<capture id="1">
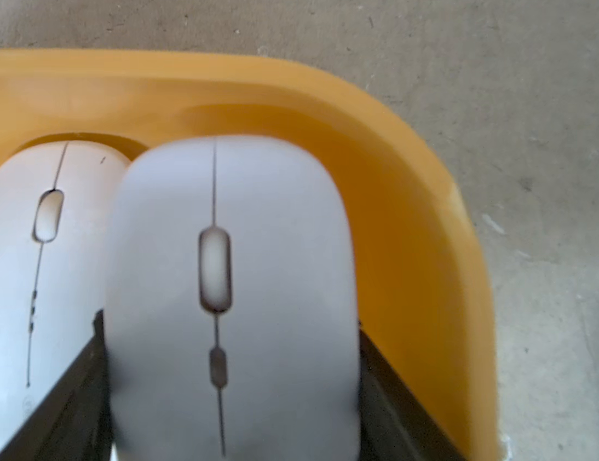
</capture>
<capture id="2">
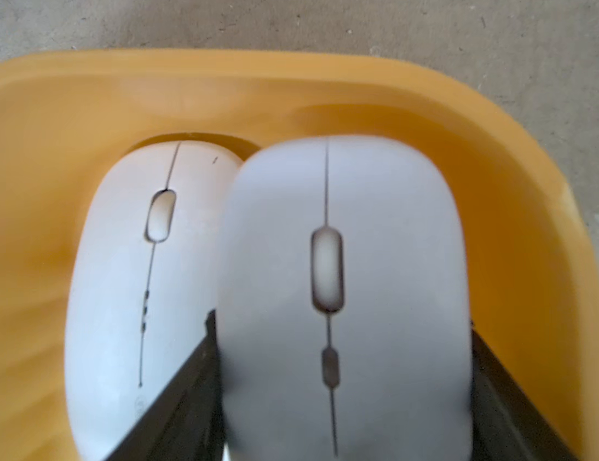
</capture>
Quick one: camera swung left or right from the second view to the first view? Right.
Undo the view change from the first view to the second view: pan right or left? Right.
